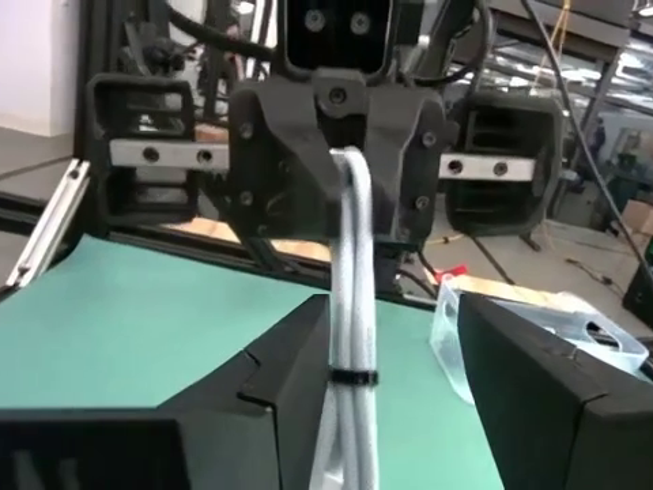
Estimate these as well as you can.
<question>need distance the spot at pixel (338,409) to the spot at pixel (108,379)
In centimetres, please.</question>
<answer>Around 32.3 cm, point to point.</answer>
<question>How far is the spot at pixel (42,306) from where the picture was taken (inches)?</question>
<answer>17.0 in.</answer>
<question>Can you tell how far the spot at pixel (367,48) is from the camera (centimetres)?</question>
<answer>Roughly 18.4 cm.</answer>
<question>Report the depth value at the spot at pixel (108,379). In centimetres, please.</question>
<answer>Looks like 36.0 cm.</answer>
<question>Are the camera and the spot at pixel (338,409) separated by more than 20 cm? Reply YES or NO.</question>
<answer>NO</answer>
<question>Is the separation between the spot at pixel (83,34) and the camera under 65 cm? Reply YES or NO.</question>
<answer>YES</answer>
